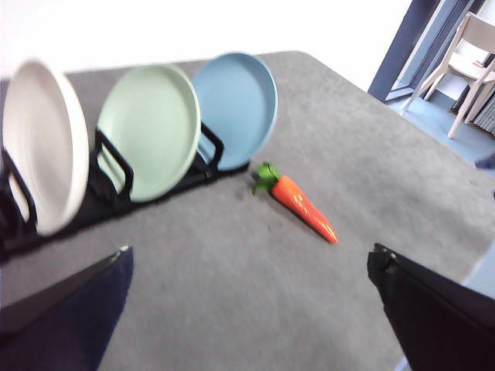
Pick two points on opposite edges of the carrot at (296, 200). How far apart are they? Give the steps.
Physical span ≈ 14.8 cm
Endpoints: (256, 174), (328, 221)
Apparent span = √((328 − 256)² + (221 − 174)²) = 86 px
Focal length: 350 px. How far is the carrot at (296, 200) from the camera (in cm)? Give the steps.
Distance = focal length × physical span / apparent span = 350 × 14.8 / 86 = 60.2 cm
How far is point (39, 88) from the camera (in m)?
0.414
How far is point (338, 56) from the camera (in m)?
1.368
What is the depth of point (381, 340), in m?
0.474
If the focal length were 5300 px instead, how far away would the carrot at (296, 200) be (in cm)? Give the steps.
Distance = focal length × physical span / apparent span = 5300 × 14.8 / 86 = 912.1 cm
